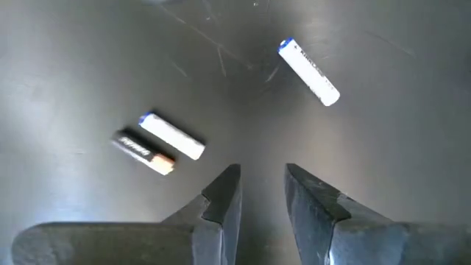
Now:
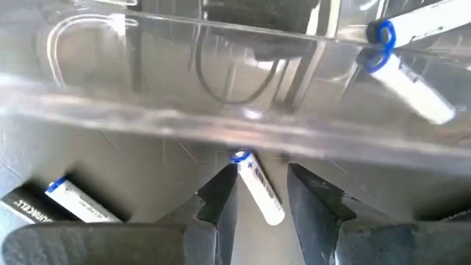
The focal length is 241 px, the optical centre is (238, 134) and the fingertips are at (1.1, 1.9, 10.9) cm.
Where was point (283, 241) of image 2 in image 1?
[344, 125]
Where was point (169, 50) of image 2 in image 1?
out of view
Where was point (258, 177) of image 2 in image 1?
[305, 57]
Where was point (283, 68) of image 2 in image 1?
out of view
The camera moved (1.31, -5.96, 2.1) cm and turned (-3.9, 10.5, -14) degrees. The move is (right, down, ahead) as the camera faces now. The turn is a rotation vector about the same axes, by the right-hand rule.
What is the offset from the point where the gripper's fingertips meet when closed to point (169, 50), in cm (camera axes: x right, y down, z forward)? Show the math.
Same point in image 1: out of view, so can't triangulate
Depth by eye: about 9.8 cm
Right of the camera = (x - centre x) * depth / focal length = (169 - 238) * 9.8 / 241 = -2.8 cm
Down from the camera = (y - centre y) * depth / focal length = (50 - 134) * 9.8 / 241 = -3.4 cm
From the fingertips = (right, down, depth) - fingertips = (-2.8, -3.4, 9.8) - (1.1, 1.9, 10.9) = (-3.9, -5.3, -1.1) cm
Between the fingers? no
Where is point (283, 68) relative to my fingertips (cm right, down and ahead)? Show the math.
Same point in image 1: out of view, so can't triangulate
Depth by eye: about 10.0 cm
Right of the camera = (x - centre x) * depth / focal length = (283 - 238) * 10.0 / 241 = 1.9 cm
Down from the camera = (y - centre y) * depth / focal length = (68 - 134) * 10.0 / 241 = -2.7 cm
From the fingertips = (right, down, depth) - fingertips = (1.9, -2.7, 10.0) - (1.1, 1.9, 10.9) = (0.8, -4.6, -0.9) cm
Between the fingers? no
